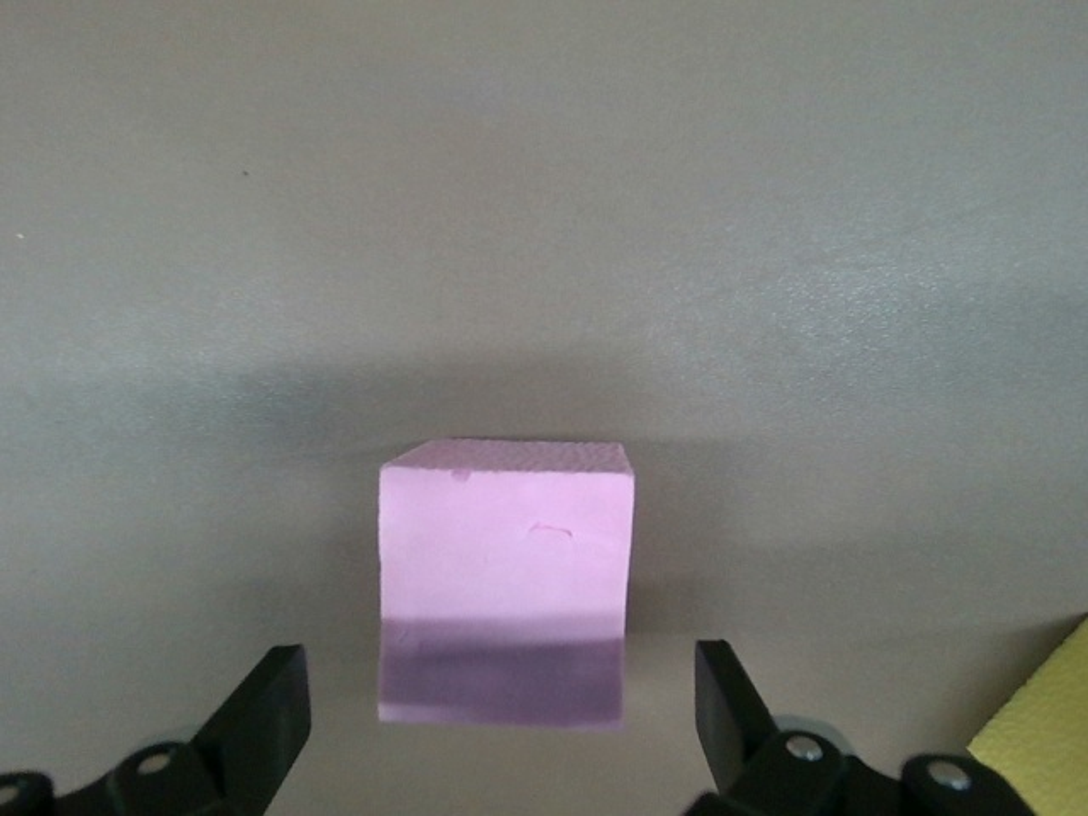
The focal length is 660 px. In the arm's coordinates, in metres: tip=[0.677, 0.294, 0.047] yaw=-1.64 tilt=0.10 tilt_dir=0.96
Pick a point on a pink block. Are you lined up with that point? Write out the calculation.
Pink block: pixel (505, 561)
Spot straight below the gripper: (504, 650)
Error right in the image ≈ 0.001 m
Error up in the image ≈ 0.024 m
Image right, in the arm's axes = (cos(yaw), sin(yaw)) = (cos(-1.64), sin(-1.64)) = (-0.069, -0.998)
Image up, in the arm's axes = (-sin(yaw), cos(yaw)) = (0.998, -0.069)
Move = error right × image right + error up × image up = 0.001 × (-0.069, -0.998) + 0.024 × (0.998, -0.069) = (0.024, -0.003) m
Goal = tip + move = (0.677, 0.294) + (0.024, -0.003) = (0.701, 0.291) m
Distance to move = √(0.024² + (-0.003)²) = 0.024 m
Lined up (within 0.02 m)? 0.024 ≥ 0.02, so no
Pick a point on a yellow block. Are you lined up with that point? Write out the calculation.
Yellow block: pixel (1037, 731)
Spot straight below the gripper: (504, 650)
Error right in the image ≈ 0.152 m
Error up in the image ≈ -0.040 m
Image right, in the arm's axes = (cos(yaw), sin(yaw)) = (cos(-1.64), sin(-1.64)) = (-0.069, -0.998)
Image up, in the arm's axes = (-sin(yaw), cos(yaw)) = (0.998, -0.069)
Move = error right × image right + error up × image up = 0.152 × (-0.069, -0.998) + (-0.040) × (0.998, -0.069) = (-0.050, -0.149) m
Goal = tip + move = (0.677, 0.294) + (-0.050, -0.149) = (0.627, 0.145) m
Distance to move = √((-0.050)² + (-0.149)²) = 0.157 m
Lined up (within 0.02 m)? 0.157 ≥ 0.02, so no
